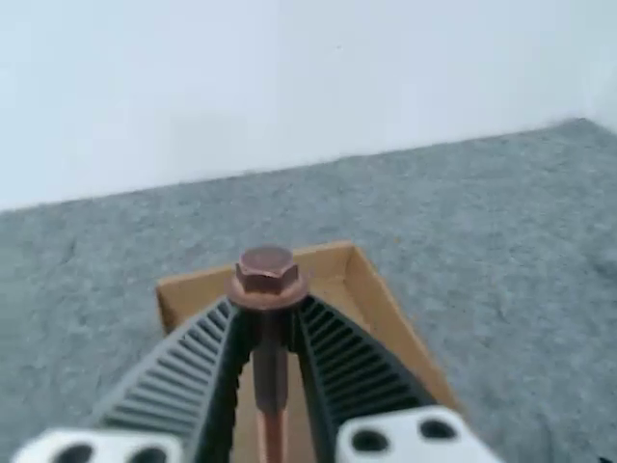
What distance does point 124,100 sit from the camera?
41.7cm

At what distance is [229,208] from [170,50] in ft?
0.509

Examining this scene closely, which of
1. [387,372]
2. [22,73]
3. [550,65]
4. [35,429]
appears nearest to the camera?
[387,372]

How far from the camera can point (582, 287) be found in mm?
403

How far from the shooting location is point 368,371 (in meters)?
0.090

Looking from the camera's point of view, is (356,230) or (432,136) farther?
(432,136)

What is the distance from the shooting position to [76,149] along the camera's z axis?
0.430m

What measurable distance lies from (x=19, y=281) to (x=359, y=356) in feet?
1.183

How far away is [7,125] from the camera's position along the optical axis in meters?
0.389

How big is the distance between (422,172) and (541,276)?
17.0 cm

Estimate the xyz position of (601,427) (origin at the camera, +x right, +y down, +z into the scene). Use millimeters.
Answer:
(203, 132, 300)

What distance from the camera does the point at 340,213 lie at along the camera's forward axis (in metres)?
0.444

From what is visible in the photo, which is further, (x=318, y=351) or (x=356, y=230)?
(x=356, y=230)

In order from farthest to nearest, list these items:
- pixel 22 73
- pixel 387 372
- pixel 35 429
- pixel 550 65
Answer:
1. pixel 550 65
2. pixel 22 73
3. pixel 35 429
4. pixel 387 372

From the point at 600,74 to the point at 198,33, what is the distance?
58.4 centimetres

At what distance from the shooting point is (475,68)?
1.796 feet

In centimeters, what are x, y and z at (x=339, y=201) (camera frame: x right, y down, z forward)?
(3.3, -3.8, 45.7)

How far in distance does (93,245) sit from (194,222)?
0.089 m

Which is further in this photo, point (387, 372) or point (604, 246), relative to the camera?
point (604, 246)

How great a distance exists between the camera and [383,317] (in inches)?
13.26

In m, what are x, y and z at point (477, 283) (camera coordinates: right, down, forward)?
(0.153, 0.042, 0.394)

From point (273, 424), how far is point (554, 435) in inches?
9.42

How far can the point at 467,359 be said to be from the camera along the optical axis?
0.336 metres
